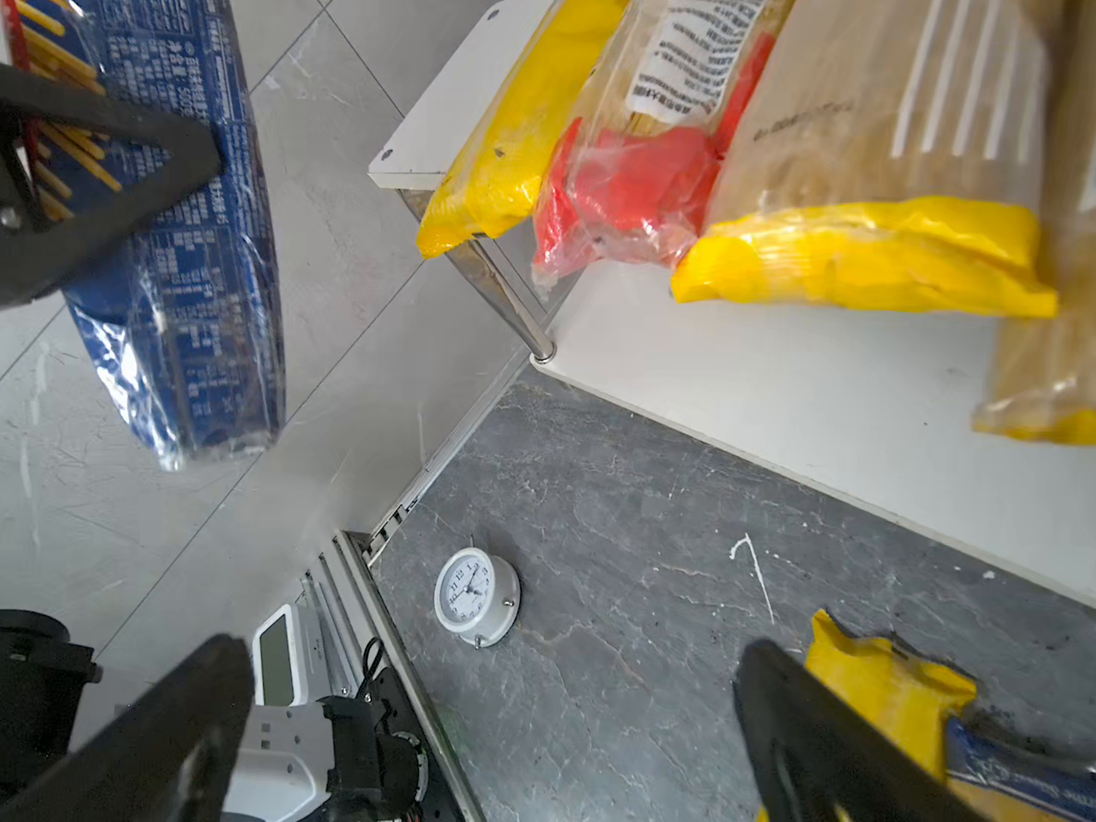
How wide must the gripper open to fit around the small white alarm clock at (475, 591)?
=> 0.093m
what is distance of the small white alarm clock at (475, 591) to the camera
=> 0.528m
